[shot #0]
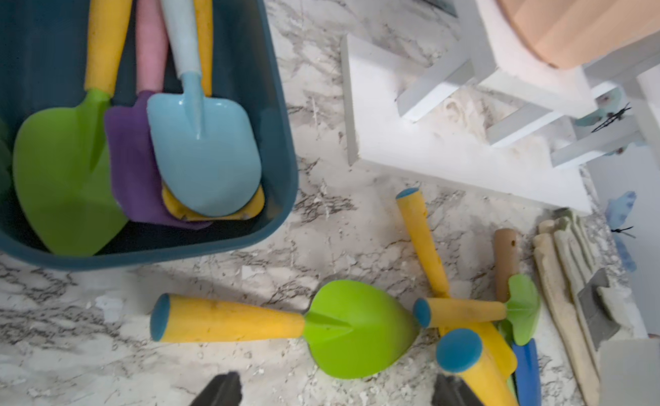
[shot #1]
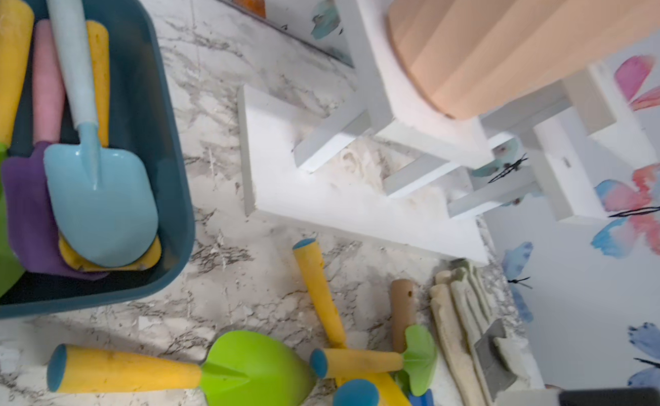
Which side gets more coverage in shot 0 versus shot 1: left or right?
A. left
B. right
A
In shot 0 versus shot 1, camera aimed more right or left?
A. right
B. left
B
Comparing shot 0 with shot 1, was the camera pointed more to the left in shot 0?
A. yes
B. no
A
